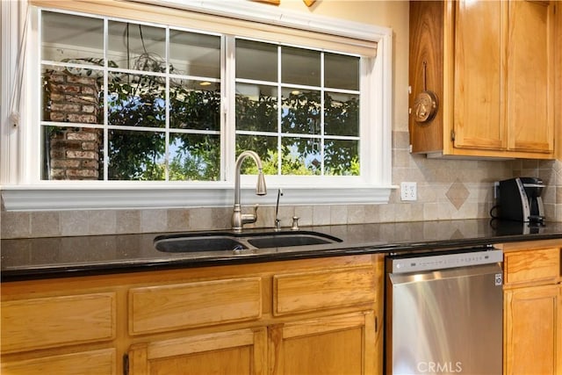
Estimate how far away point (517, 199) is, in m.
2.434
